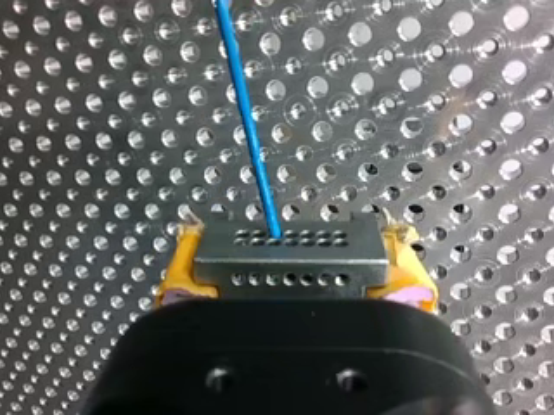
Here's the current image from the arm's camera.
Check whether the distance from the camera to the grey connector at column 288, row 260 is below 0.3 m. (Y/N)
Y.
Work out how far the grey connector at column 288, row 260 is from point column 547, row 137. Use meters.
0.148 m.
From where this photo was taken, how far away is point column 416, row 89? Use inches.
8.6 in.
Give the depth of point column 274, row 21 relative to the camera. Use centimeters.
22.8 cm.
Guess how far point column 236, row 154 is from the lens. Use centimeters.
25.7 cm.
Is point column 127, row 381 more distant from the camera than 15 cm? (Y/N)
N.
